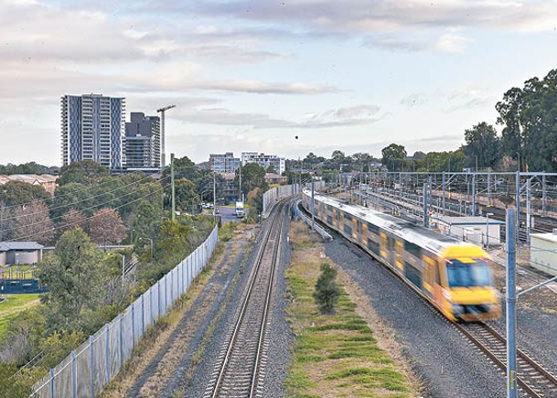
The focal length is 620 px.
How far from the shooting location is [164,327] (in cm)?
2202

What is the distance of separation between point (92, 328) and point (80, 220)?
59.4 metres

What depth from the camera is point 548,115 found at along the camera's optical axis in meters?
57.8

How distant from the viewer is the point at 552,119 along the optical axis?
189ft

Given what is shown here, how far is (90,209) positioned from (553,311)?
216 ft

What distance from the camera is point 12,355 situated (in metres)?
26.0

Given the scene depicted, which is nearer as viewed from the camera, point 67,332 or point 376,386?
point 376,386

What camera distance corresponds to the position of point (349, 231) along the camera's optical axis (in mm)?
43094

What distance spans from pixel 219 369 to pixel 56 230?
6609 cm

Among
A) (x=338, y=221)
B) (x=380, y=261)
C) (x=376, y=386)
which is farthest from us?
(x=338, y=221)

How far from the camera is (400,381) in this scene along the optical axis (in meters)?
15.5

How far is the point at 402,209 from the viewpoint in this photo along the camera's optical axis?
5575 centimetres

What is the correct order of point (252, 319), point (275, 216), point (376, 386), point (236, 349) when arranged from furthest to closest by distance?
1. point (275, 216)
2. point (252, 319)
3. point (236, 349)
4. point (376, 386)

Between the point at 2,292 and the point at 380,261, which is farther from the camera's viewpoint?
the point at 2,292

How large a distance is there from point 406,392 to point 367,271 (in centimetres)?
1762

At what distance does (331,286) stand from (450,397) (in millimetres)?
10144

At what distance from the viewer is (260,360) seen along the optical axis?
682 inches

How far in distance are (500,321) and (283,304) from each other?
28.6ft

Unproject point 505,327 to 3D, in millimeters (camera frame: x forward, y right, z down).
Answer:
(19891, 7294, 4118)

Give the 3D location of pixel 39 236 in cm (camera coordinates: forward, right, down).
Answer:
(7644, -2950, 463)

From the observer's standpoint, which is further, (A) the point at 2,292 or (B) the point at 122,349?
(A) the point at 2,292

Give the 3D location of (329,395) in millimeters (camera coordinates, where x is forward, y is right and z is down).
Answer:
(14672, 1215, 4665)

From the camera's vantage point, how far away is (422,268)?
23.1 metres
